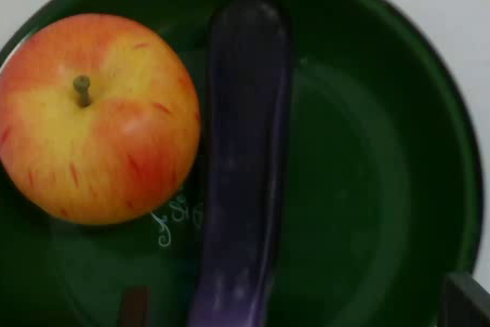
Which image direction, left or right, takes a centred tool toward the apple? left
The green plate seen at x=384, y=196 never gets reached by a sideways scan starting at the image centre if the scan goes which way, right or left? left
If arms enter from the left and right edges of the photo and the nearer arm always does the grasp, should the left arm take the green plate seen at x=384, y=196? no
